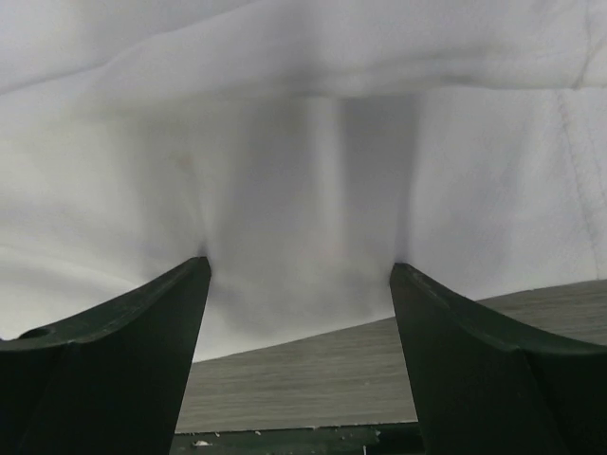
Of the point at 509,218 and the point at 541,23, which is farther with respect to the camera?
the point at 509,218

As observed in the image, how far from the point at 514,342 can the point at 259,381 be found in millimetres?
137

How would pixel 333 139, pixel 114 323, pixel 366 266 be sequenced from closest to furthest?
pixel 114 323 → pixel 333 139 → pixel 366 266

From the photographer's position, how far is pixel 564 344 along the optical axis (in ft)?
0.224

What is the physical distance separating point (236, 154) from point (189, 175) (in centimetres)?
2.0

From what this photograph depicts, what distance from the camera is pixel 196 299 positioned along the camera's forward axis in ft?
0.443

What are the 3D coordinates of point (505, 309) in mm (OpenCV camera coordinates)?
(86, 35, 157)

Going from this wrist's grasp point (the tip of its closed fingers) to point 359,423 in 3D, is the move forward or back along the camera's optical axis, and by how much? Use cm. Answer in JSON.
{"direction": "forward", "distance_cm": 4.2}

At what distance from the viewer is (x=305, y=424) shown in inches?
7.60

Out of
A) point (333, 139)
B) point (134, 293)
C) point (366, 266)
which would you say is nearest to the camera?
point (134, 293)

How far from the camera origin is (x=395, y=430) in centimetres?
19.6

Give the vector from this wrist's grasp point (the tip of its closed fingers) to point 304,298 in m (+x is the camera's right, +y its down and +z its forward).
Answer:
(0.003, 0.012, 0.008)

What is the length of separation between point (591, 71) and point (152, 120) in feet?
0.471

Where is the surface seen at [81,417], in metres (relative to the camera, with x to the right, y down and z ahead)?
(-0.042, 0.036, 0.068)

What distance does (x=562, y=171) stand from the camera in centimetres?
13.0

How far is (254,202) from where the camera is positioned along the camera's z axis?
0.139m

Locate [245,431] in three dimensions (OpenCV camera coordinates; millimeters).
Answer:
(-32, 110, 197)

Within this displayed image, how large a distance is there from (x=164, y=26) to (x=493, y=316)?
125 mm

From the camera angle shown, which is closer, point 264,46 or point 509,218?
point 264,46

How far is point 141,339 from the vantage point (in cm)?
9.0

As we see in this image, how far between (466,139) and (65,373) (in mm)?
128

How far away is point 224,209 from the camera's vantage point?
5.54 inches

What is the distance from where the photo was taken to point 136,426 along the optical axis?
0.288 feet

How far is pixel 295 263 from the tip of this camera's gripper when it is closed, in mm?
3

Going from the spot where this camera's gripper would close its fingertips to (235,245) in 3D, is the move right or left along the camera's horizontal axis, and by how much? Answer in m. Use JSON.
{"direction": "left", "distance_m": 0.025}

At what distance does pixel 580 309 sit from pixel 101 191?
20.0cm

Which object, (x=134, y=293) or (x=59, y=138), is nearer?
(x=134, y=293)
